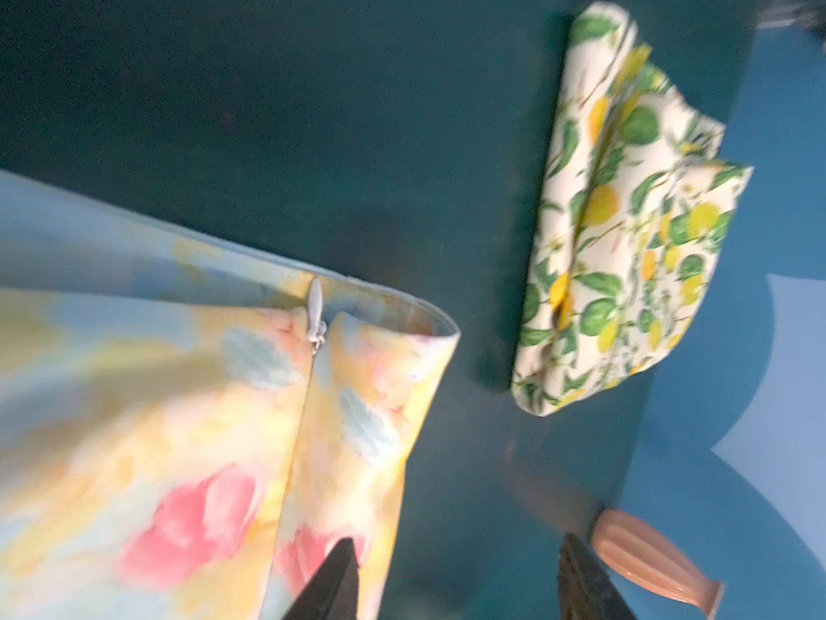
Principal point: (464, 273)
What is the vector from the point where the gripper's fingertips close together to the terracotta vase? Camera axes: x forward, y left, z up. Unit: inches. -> (14.1, -7.5, -7.6)
